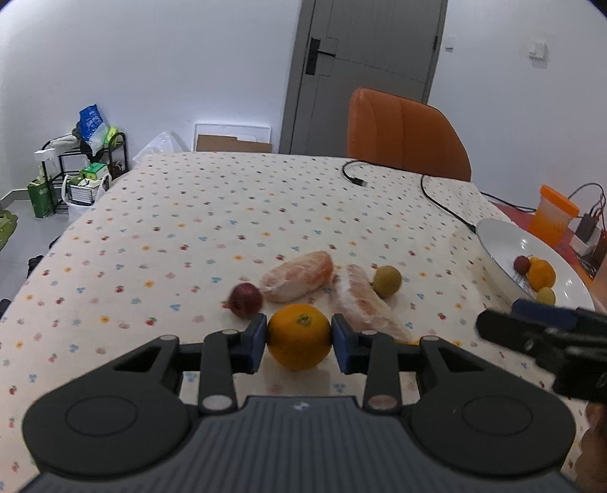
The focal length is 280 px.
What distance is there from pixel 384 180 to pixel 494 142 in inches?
39.18

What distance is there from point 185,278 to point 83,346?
10.0 centimetres

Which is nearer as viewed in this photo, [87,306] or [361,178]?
[87,306]

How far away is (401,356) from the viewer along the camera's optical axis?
92 millimetres

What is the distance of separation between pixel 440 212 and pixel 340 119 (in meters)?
1.38

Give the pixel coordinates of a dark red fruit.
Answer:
[247,300]

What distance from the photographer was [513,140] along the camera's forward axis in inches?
34.62

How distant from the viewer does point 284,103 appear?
1.47 metres

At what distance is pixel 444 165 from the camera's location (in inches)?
28.53

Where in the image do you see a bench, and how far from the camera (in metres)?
(171,235), 0.256 metres

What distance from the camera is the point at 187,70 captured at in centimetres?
127.6

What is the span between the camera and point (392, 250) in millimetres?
291

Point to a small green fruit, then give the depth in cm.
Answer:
(386, 281), 22.3 cm

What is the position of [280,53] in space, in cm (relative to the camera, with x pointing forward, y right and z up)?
(129.3, -11.2, 112.3)

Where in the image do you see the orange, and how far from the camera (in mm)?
[299,336], 131 mm

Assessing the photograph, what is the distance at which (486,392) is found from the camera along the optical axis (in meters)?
0.06

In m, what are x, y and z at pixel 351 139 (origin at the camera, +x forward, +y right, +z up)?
(0.554, 0.108, 0.240)

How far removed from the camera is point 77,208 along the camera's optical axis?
119.7 cm

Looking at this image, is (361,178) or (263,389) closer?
(263,389)

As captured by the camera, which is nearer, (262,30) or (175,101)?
(262,30)

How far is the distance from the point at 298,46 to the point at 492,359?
5.453ft
